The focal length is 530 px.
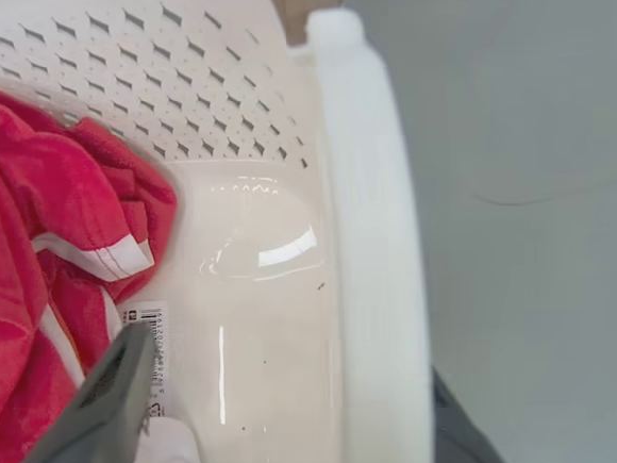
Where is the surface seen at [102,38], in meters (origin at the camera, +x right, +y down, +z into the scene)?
(-0.063, -0.059, 0.154)

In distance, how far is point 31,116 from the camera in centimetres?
17.7

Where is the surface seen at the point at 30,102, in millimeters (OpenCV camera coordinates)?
(-99, -46, 177)

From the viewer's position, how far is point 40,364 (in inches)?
6.41

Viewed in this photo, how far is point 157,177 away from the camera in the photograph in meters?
0.196

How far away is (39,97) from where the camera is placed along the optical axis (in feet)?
0.578

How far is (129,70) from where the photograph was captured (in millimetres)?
163

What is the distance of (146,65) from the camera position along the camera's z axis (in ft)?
0.525

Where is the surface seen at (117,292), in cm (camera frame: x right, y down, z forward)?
(-7.7, 2.5, 20.2)

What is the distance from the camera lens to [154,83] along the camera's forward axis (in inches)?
6.59

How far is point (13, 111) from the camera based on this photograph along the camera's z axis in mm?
172

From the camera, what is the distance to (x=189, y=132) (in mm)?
188
